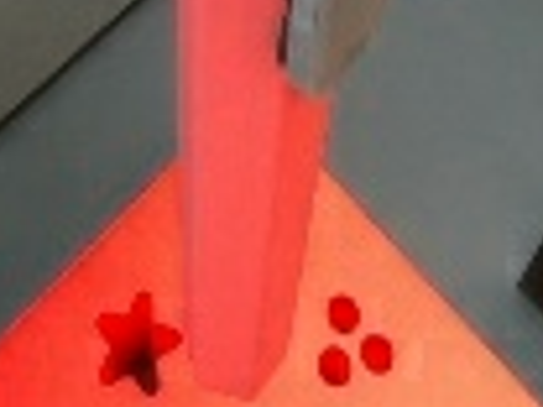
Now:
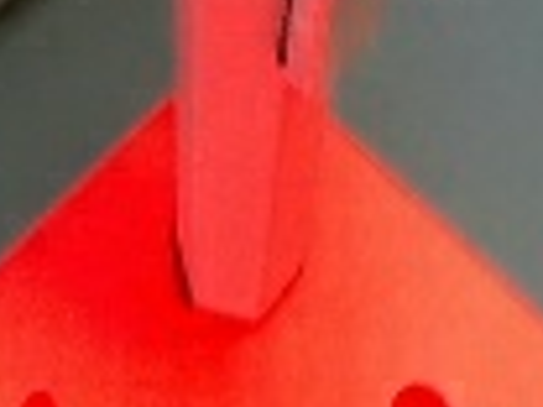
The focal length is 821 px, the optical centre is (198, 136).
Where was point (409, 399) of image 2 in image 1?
[337, 301]
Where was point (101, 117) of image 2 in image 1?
[156, 121]
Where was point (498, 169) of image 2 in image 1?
[404, 166]
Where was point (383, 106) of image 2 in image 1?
[335, 122]
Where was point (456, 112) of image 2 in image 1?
[381, 127]
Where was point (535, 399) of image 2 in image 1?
[402, 303]
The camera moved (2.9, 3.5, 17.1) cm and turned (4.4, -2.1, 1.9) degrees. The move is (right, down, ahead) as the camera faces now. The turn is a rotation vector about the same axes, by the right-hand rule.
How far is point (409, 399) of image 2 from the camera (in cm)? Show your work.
Same point in image 1: (337, 301)
Lens distortion: small, but non-square pixels can throw off triangulation
Estimated depth ~ 19.8 cm
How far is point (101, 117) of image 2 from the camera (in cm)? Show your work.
Same point in image 1: (156, 121)
Lens distortion: small
Corrected for the turn = (156, 121) rotated by (-4.4, 2.1, -1.9) degrees = (187, 185)
Disparity in x = 187 - 101 = 86 px
Pixels from centre = 187 - 198 = -11 px
Depth = (focal length * move right - pixels from centre * move ahead) / disparity = (821 * 2.9 - (-11) * 17.1) / 86 = (2380.9 - (-188.1)) / 86 = 2569 / 86 = 29.9 cm
